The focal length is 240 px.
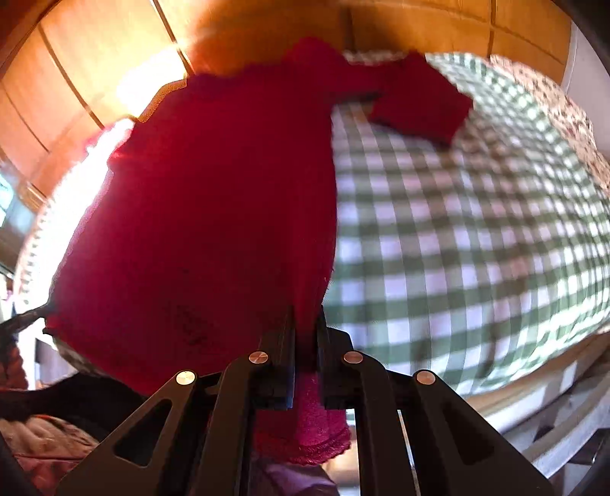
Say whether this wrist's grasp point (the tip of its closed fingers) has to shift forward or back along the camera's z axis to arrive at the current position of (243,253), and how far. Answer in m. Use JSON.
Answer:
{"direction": "forward", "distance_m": 0.036}

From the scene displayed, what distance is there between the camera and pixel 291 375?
71 millimetres

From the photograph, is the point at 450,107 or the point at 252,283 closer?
the point at 252,283

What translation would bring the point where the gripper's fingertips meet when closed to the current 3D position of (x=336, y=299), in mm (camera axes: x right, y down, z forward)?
(21, -6, 31)

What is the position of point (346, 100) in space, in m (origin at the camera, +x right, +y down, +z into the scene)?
(0.055, -0.201, 0.257)

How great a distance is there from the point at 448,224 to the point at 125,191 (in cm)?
35.0

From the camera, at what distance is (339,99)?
252mm

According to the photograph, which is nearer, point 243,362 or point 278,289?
point 243,362

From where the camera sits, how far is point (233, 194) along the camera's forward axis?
0.193 metres

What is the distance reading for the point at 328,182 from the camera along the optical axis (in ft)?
0.577

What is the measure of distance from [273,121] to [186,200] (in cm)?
12.8

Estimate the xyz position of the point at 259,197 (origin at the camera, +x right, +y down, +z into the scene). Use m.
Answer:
(-0.037, -0.047, 0.186)

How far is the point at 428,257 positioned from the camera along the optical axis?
16.3 cm

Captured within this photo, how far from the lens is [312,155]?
0.643 ft

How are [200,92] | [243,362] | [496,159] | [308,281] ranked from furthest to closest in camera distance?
[200,92] > [496,159] > [308,281] > [243,362]

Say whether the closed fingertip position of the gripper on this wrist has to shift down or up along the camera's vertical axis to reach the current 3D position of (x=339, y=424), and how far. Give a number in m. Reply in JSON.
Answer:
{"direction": "down", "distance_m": 0.061}

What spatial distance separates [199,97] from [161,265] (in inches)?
11.63

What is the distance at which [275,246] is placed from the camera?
0.533 feet

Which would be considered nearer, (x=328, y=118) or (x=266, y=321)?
(x=266, y=321)

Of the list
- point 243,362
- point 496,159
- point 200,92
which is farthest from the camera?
point 200,92

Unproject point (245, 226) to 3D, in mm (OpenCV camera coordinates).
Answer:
(-45, -22, 176)

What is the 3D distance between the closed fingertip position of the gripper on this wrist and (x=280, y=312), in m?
0.021

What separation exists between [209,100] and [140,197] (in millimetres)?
185

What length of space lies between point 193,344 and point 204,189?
13.8 centimetres

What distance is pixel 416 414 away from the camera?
0.053 m

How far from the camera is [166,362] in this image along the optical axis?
14.0 cm

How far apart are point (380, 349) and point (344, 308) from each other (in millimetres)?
38
